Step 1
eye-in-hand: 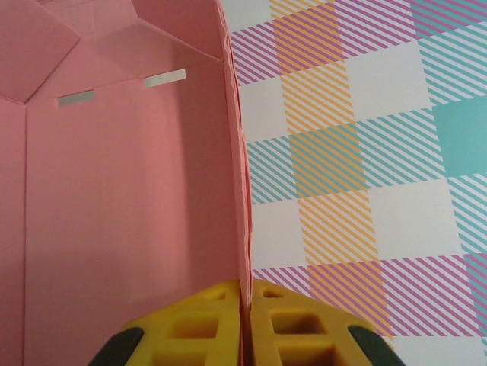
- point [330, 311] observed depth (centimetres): 7
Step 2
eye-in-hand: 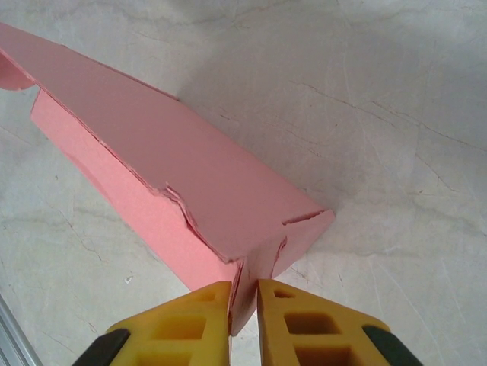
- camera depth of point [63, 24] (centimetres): 31
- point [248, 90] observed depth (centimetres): 22
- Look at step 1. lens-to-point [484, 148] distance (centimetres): 33
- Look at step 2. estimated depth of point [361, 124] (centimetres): 18
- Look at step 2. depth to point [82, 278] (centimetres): 29
